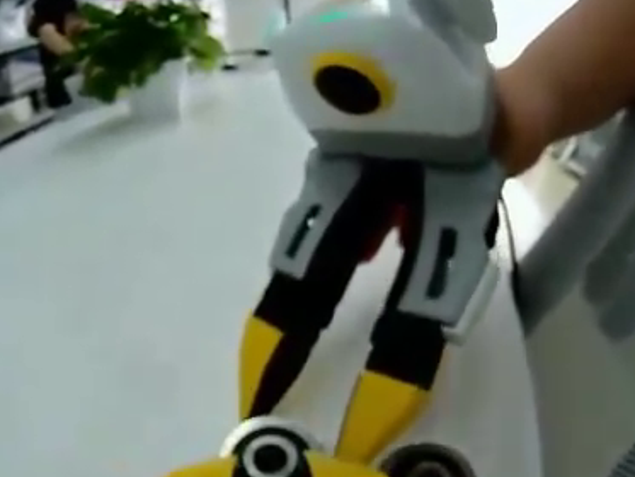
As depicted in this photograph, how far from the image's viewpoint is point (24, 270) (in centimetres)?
24.1

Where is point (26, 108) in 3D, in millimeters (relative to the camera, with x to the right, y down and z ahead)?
(-1844, -964, 1715)

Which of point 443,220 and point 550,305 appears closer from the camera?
point 443,220

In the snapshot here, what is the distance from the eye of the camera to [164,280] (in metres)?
0.233

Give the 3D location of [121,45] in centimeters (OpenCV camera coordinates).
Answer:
(-36.0, -39.9, 56.6)

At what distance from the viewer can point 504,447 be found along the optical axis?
0.135 metres

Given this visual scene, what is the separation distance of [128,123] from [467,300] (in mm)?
807

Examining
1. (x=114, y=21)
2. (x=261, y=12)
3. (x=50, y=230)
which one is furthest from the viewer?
(x=261, y=12)

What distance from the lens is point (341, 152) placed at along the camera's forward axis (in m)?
0.159

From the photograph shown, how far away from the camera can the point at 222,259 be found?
0.254 m

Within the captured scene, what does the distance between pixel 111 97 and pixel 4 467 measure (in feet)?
2.394

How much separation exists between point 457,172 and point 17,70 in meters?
2.929

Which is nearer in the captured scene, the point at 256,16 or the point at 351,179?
the point at 351,179

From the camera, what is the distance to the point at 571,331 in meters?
0.193

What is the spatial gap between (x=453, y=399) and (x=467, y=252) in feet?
0.280

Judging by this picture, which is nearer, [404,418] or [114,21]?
[404,418]

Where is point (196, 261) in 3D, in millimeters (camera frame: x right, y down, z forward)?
(-87, 16, 252)

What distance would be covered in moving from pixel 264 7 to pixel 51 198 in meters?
4.870

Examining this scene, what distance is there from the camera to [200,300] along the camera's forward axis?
217 millimetres

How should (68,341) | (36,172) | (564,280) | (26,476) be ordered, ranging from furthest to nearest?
(36,172)
(564,280)
(68,341)
(26,476)

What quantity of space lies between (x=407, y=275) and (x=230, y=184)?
0.282 m

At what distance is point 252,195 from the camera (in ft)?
1.147

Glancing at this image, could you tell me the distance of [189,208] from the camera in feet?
1.067
